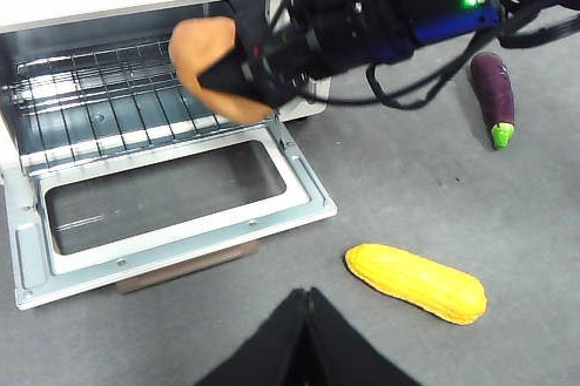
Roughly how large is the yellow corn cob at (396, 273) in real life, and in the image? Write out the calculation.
Real span ≈ 13.6 cm
Opposite edges: (345, 254), (485, 308)
Apparent span = √((485 − 345)² + (308 − 254)²) = 150 px
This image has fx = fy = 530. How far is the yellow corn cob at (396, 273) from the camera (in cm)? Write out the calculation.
Distance from the camera = focal length × real span ÷ apparent span = 530 × 13.6 ÷ 150 = 48.1 cm
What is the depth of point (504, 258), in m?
0.558
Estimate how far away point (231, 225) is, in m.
0.500
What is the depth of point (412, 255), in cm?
50.8
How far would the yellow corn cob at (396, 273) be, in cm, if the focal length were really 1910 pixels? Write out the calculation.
Distance from the camera = focal length × real span ÷ apparent span = 1910 × 13.6 ÷ 150 = 173.2 cm
